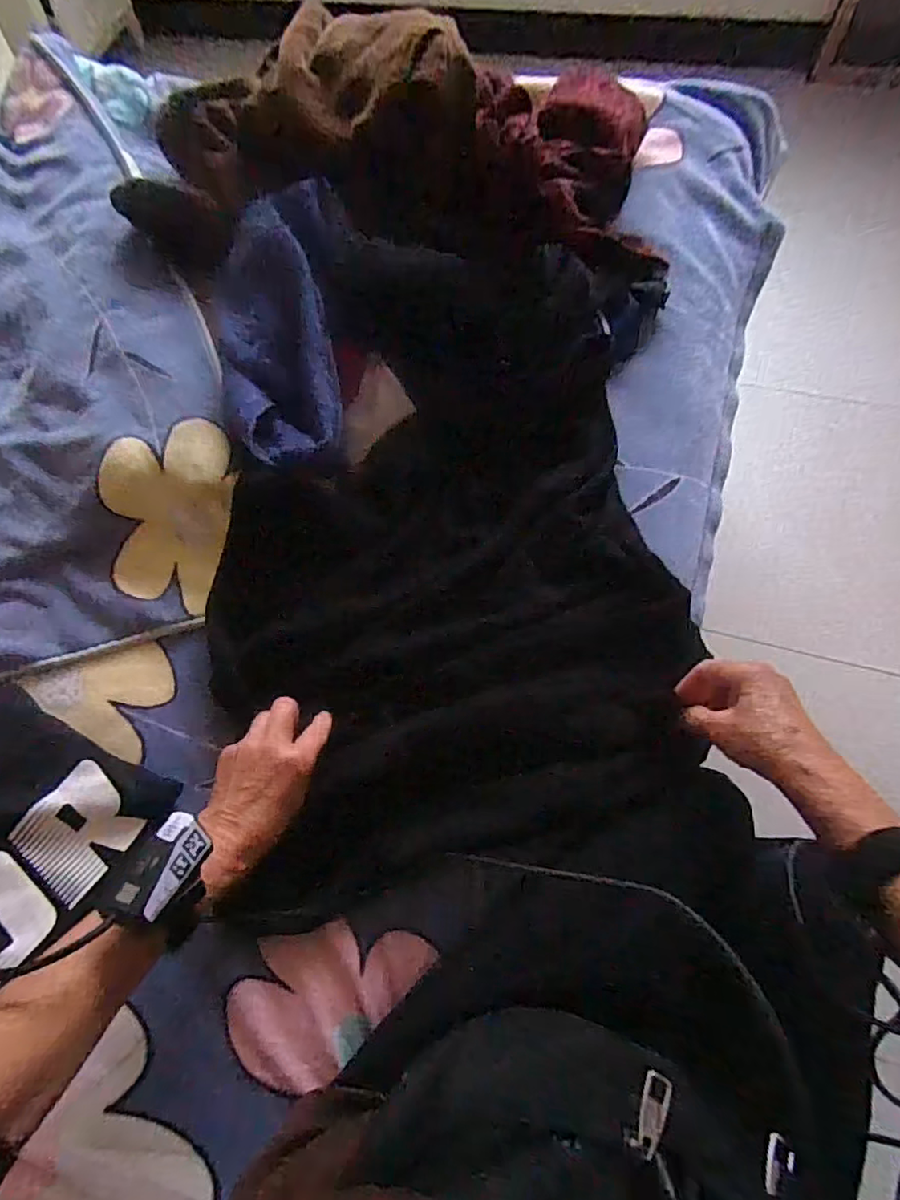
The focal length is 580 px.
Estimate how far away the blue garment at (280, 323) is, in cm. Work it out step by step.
Endpoints: (282, 192), (277, 463)
Real size: about 26.9 cm
Size in the image = sqrt((282 - 277)^2 + (463 - 192)^2) = 271 px
Distance = focal length * real size / size in the image = 580 * 26.9 / 271 = 57.6 cm
